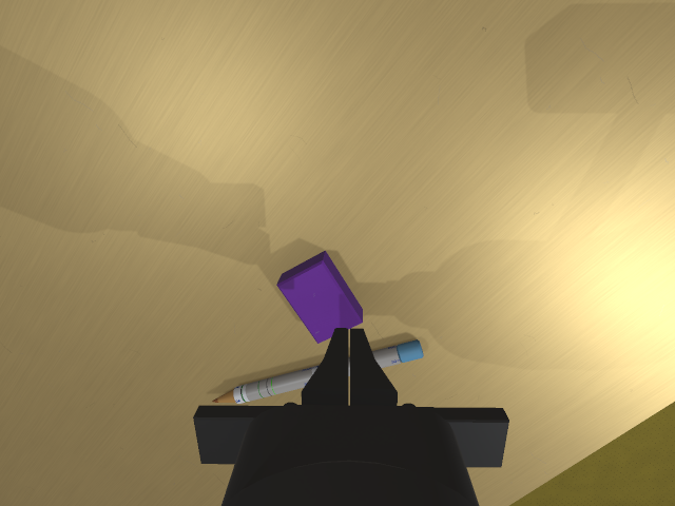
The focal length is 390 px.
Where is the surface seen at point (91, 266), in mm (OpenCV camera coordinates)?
(-141, 8, 221)

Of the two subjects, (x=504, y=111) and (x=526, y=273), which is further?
(x=526, y=273)

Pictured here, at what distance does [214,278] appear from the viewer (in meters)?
0.218

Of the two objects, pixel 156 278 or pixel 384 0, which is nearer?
pixel 384 0

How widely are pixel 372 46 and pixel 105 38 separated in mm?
122

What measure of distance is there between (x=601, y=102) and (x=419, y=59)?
0.084m

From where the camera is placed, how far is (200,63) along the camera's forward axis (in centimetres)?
17.9

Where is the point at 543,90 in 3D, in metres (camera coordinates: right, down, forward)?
(0.093, -0.073, 0.173)

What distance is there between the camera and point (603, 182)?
186 millimetres

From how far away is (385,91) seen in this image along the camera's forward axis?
178 mm

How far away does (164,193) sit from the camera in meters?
0.202

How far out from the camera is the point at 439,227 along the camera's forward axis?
0.199m

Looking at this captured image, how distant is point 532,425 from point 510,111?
7.44 inches

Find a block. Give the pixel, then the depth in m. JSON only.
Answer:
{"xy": [321, 296], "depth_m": 0.200}

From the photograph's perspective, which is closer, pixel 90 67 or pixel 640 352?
pixel 90 67

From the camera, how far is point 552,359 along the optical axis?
0.732 ft

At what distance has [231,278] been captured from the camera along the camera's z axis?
218 mm

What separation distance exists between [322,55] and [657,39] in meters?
0.143

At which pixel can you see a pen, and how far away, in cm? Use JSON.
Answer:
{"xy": [304, 374], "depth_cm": 22.8}
